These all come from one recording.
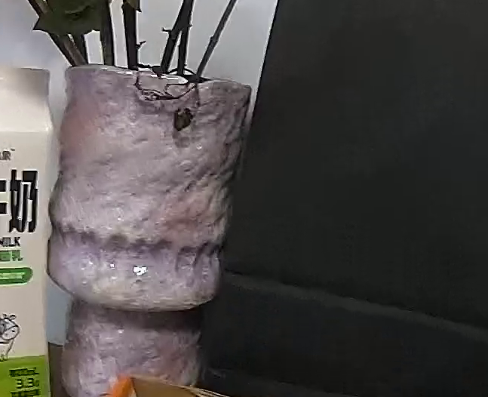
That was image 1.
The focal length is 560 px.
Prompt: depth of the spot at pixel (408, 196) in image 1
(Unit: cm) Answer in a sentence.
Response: The distance from the camera to the spot at pixel (408, 196) in image 1 is 31.3 centimetres.

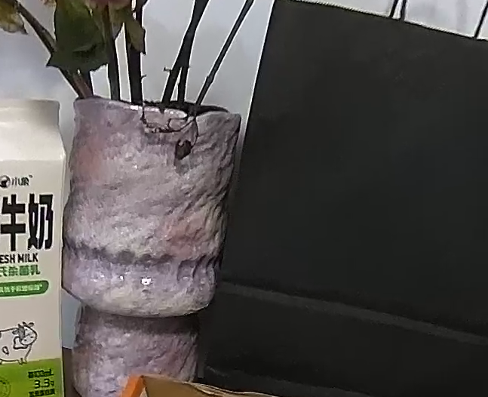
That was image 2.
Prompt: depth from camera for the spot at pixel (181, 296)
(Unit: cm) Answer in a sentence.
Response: The spot at pixel (181, 296) appears at a camera distance of 39.1 centimetres.

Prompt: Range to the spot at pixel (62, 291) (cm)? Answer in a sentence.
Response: The camera is separated from the spot at pixel (62, 291) by 42.5 centimetres.

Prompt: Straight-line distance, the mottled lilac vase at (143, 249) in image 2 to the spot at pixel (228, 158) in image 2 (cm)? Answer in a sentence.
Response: The mottled lilac vase at (143, 249) in image 2 and the spot at pixel (228, 158) in image 2 sit about 8.5 centimetres from each other.

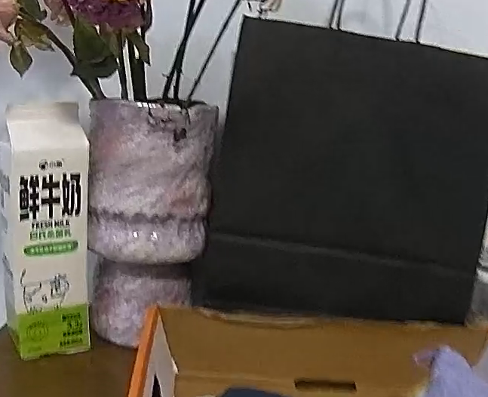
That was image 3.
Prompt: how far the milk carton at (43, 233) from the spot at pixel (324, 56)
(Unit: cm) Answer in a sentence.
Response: The distance of the milk carton at (43, 233) from the spot at pixel (324, 56) is about 29.2 centimetres.

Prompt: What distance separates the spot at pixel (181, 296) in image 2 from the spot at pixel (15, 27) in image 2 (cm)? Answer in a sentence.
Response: The spot at pixel (15, 27) in image 2 lies at a distance from the spot at pixel (181, 296) in image 2 of about 22.1 centimetres.

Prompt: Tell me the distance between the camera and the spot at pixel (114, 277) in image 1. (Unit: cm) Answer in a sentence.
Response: Along the camera's viewing axis, the spot at pixel (114, 277) in image 1 is 33.6 centimetres out.

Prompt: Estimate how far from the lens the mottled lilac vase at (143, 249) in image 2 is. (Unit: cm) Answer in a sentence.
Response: In camera coordinates, the mottled lilac vase at (143, 249) in image 2 has a depth of 37.5 centimetres.

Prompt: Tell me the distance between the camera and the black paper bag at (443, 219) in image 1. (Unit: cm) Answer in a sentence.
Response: The black paper bag at (443, 219) in image 1 is at a depth of 30.9 centimetres.

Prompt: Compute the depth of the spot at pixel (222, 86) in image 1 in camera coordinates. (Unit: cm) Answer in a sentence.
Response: The spot at pixel (222, 86) in image 1 lies at roughly 33.5 centimetres from the camera.

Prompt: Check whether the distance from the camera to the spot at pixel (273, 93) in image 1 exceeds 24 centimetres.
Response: yes

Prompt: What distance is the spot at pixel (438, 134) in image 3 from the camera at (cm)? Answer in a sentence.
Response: In camera coordinates, the spot at pixel (438, 134) in image 3 has a depth of 47.9 centimetres.

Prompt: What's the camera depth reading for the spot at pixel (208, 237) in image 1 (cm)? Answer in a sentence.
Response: In camera coordinates, the spot at pixel (208, 237) in image 1 has a depth of 35.1 centimetres.

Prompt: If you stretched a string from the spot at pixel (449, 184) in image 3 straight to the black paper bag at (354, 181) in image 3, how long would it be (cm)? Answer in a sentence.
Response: The straight-line distance between the spot at pixel (449, 184) in image 3 and the black paper bag at (354, 181) in image 3 is 8.7 centimetres.

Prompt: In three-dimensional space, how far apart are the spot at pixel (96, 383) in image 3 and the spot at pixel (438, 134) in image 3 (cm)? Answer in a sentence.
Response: The straight-line distance between the spot at pixel (96, 383) in image 3 and the spot at pixel (438, 134) in image 3 is 37.4 centimetres.

